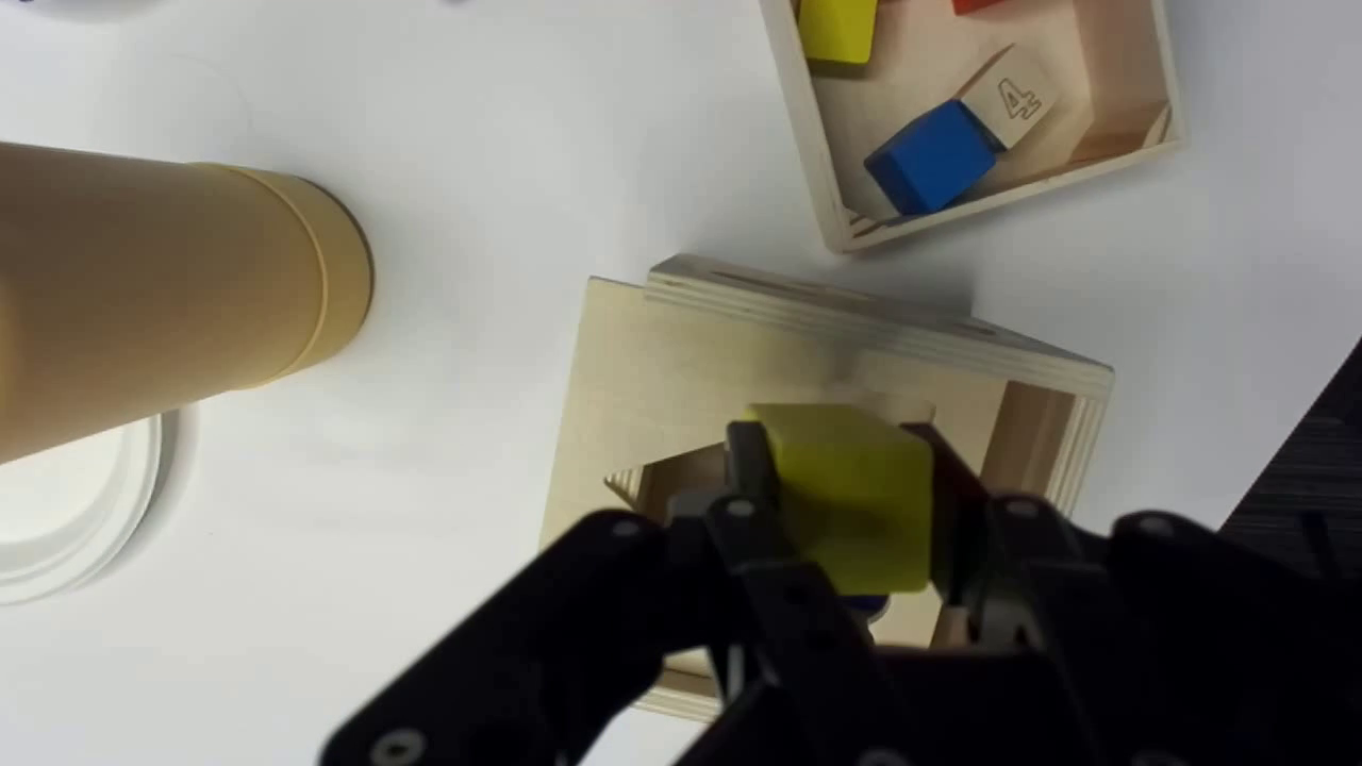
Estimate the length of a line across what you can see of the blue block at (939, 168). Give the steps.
Real span ≈ 3.3 cm
Edge pixels: (907, 127), (959, 195)
Span in pixels = √((959 - 907)² + (195 - 127)²) = 86 px
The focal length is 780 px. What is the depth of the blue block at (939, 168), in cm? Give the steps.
Depth = focal length × real span / span in pixels = 780 × 3.3 / 86 = 29.9 cm
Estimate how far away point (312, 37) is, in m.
0.353
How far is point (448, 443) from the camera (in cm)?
39.1
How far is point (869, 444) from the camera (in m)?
0.144
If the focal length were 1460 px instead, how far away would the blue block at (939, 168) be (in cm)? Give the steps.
Depth = focal length × real span / span in pixels = 1460 × 3.3 / 86 = 56.0 cm
